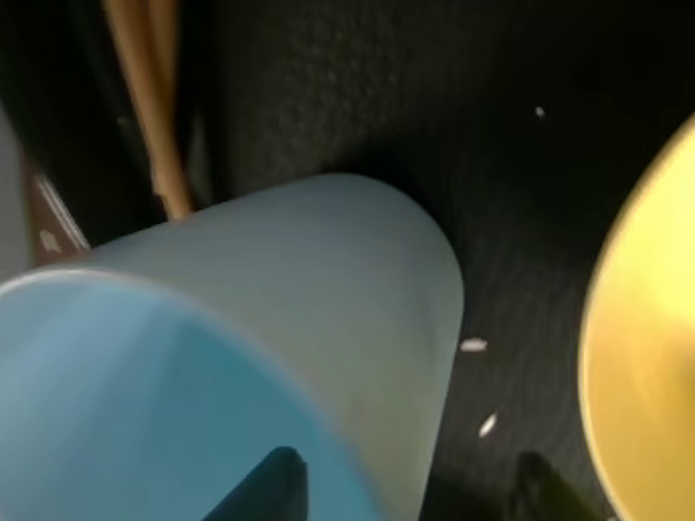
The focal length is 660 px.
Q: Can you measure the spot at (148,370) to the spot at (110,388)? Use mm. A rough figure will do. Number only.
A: 8
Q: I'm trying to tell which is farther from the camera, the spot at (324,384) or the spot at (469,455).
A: spot at (469,455)
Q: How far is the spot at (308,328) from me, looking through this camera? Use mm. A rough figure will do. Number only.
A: 88
